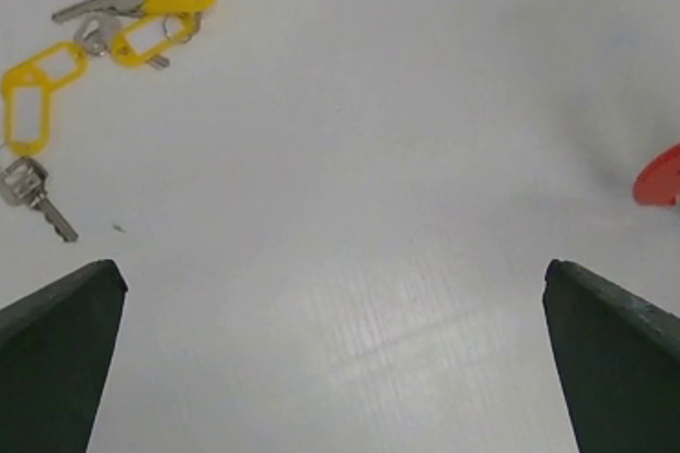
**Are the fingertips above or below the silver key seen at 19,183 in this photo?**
below

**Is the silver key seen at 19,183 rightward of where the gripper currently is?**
no

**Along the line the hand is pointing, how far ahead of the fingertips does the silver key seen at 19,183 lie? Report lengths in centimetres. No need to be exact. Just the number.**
16

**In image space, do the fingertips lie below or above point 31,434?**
above

